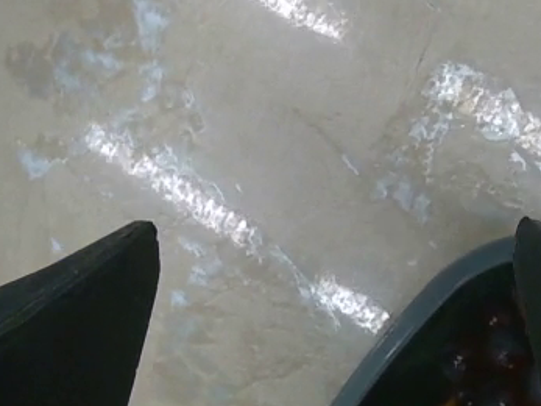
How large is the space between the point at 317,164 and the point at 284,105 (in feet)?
0.110

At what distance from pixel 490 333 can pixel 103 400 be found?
0.533 feet

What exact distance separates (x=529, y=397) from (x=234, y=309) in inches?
5.93

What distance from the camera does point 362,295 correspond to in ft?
0.953

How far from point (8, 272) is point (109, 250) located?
0.846ft

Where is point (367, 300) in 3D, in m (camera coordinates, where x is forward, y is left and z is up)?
(0.290, -0.046, -0.046)

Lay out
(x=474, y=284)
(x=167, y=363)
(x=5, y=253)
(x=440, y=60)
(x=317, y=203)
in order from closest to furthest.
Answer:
(x=474, y=284) < (x=440, y=60) < (x=317, y=203) < (x=167, y=363) < (x=5, y=253)

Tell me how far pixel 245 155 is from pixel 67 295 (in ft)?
0.678

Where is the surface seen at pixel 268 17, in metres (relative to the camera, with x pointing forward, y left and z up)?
(0.300, 0.001, 0.092)

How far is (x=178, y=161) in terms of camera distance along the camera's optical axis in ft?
1.048

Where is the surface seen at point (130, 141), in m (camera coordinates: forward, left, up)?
(0.328, 0.072, 0.033)

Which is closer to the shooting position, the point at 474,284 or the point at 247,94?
the point at 474,284

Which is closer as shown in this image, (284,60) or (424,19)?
(424,19)

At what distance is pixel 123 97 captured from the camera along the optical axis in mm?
328

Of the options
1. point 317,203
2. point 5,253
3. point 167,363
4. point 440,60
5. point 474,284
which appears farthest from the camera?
point 5,253

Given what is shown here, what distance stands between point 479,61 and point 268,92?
0.102 metres

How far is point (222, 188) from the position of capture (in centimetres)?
31.2

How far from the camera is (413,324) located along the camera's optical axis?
0.723 ft

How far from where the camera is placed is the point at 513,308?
0.240 metres

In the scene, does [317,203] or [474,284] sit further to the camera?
[317,203]

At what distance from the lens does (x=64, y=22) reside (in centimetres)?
33.9

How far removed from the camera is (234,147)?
0.309 meters

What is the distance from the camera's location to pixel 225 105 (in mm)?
310
